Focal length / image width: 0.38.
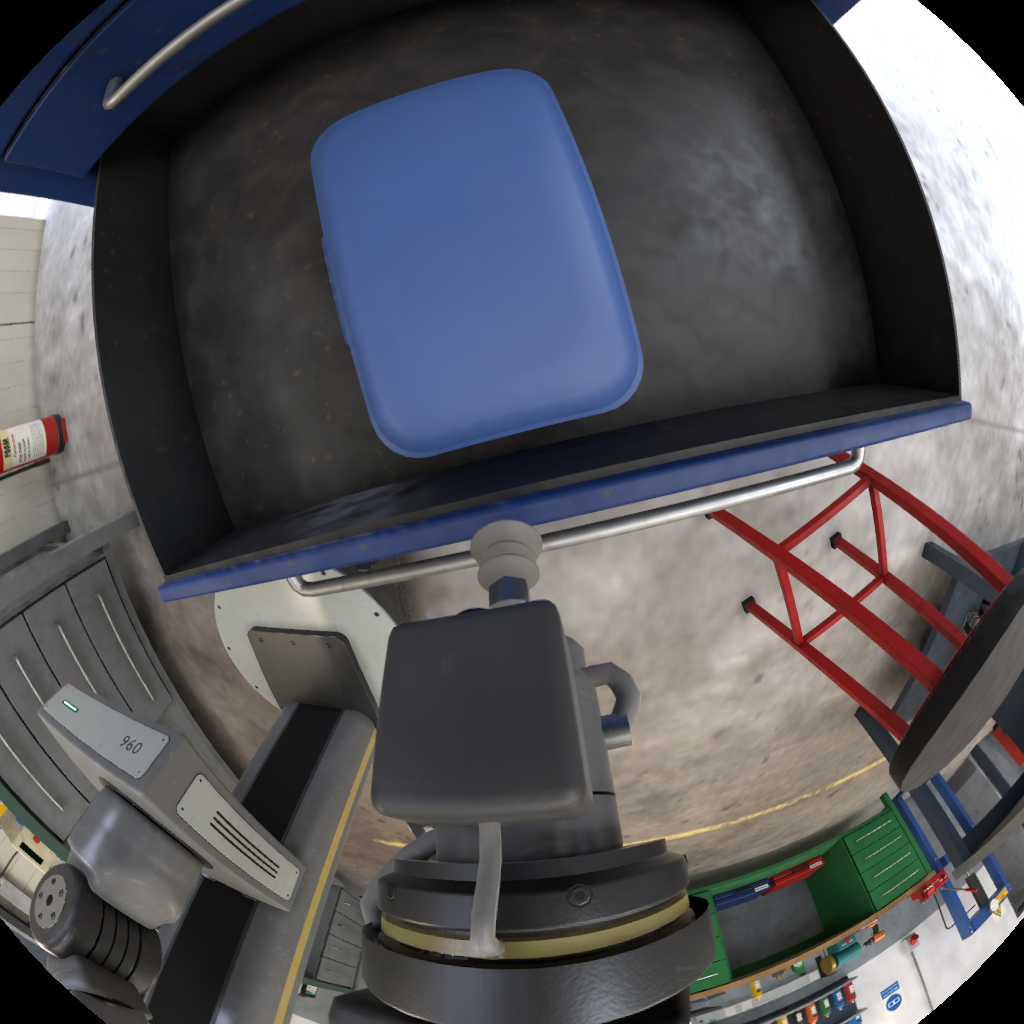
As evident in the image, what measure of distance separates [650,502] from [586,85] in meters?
0.703

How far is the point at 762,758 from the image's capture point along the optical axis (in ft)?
3.488

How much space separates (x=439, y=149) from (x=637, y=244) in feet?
0.449

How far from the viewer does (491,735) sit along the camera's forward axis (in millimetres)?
49

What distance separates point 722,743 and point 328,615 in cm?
124.1

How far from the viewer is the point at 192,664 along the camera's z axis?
39.39 inches

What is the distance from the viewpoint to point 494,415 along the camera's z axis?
171mm

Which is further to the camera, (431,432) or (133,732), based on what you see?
(133,732)

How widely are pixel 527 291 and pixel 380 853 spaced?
7.665ft

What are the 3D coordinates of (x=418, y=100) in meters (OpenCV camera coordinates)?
(-0.047, -0.207, 0.116)

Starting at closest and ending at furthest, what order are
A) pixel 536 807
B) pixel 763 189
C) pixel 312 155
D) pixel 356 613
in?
pixel 536 807
pixel 312 155
pixel 763 189
pixel 356 613

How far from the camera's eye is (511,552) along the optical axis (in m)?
0.123

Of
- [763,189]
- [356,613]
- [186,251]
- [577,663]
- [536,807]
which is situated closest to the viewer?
[536,807]

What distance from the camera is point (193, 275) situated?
20.6 centimetres

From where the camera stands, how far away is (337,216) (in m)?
0.139

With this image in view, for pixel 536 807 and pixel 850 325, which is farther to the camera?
pixel 850 325

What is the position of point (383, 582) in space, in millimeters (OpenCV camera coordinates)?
(-79, 43, 230)

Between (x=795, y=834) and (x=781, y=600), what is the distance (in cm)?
222.0

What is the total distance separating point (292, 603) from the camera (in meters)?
0.575

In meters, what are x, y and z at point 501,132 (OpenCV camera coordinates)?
(-0.005, -0.179, 0.124)

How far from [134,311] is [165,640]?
140.1 cm

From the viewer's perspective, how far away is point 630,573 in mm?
812

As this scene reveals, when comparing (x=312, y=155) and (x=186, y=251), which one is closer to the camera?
(x=312, y=155)
